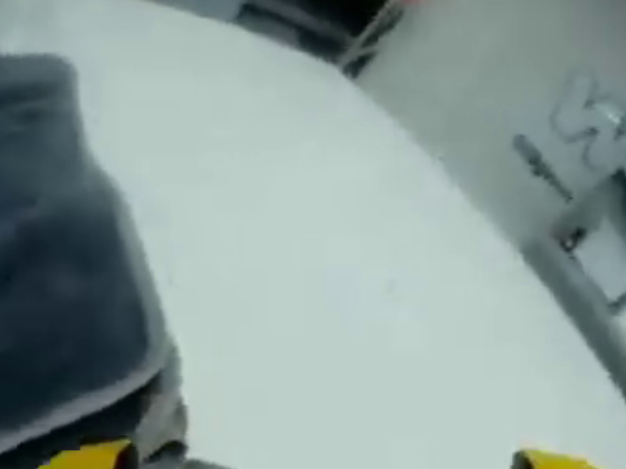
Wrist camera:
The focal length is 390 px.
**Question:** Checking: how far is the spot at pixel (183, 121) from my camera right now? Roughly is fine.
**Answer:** 15 inches

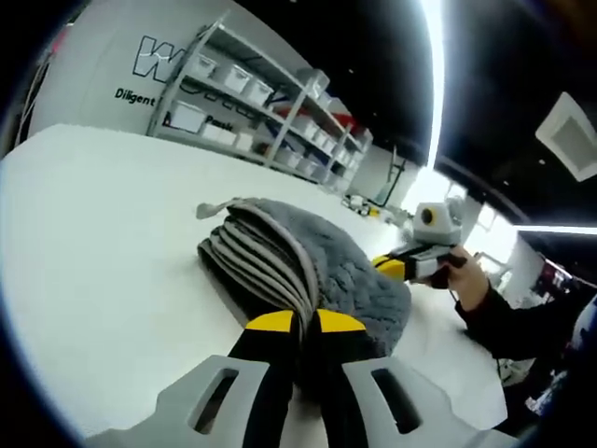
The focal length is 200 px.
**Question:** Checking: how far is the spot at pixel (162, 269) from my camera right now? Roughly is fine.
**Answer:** 6 inches

